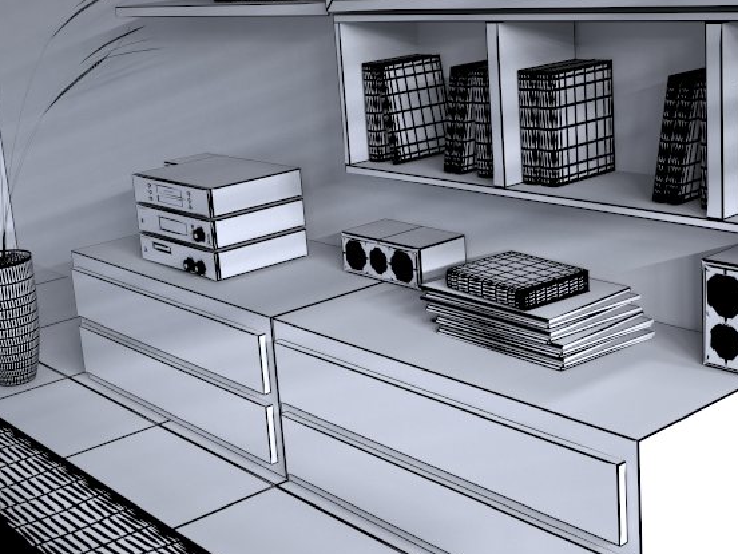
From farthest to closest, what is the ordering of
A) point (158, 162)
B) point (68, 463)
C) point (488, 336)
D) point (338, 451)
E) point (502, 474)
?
point (158, 162)
point (338, 451)
point (488, 336)
point (502, 474)
point (68, 463)

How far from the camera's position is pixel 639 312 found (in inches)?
105

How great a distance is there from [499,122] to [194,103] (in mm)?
1754

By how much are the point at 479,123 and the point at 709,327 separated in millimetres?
692

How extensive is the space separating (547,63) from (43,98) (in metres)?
2.99

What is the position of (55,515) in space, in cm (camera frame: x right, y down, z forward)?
(-49, 37, 184)

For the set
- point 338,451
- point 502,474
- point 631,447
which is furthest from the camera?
point 338,451

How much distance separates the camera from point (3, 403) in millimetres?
3817

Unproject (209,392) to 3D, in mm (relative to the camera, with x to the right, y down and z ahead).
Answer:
(-449, 323, 3309)

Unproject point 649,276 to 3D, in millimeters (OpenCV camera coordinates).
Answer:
(647, -3, 2763)

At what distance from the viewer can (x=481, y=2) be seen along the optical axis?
99.5 inches

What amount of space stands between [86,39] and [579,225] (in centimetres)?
251

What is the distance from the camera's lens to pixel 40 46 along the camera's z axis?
4.93m

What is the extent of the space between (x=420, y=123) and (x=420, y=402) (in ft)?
2.63

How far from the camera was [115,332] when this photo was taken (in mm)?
3740

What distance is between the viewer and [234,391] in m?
3.22

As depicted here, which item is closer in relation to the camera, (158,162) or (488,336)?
(488,336)

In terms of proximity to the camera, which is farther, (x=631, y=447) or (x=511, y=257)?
(x=511, y=257)

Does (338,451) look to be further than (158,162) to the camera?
No

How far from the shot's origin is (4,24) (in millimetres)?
5163

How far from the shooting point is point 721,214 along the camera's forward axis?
7.36 feet

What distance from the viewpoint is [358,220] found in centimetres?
354

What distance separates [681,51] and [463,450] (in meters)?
0.97
